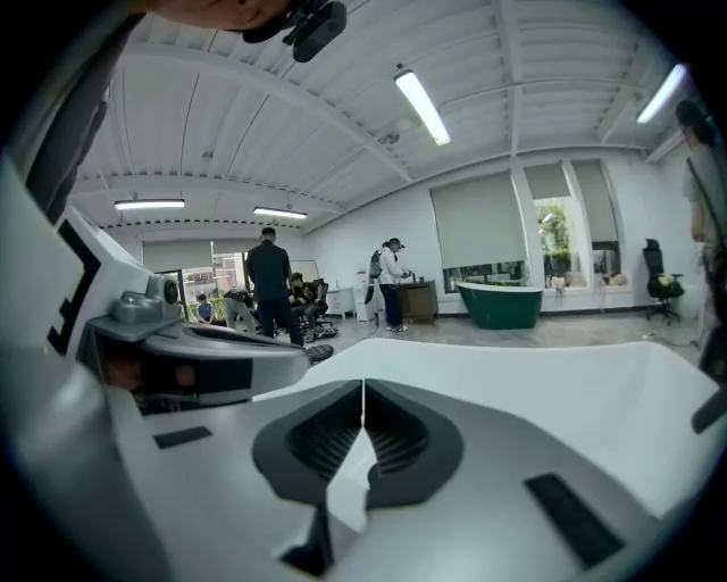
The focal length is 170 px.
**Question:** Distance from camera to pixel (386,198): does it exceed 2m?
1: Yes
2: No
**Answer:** 1

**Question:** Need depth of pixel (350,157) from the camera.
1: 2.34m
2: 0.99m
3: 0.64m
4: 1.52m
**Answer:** 1

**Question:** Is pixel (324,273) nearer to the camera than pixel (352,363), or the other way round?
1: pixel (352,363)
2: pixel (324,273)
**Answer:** 1

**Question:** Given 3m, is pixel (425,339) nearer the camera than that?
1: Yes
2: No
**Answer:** 1

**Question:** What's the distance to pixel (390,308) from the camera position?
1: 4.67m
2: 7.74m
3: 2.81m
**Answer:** 3

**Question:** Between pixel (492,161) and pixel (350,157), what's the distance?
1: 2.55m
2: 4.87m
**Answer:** 1

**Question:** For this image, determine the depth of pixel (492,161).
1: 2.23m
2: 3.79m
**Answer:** 1

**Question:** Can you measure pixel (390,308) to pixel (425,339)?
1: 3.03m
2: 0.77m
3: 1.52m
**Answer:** 2

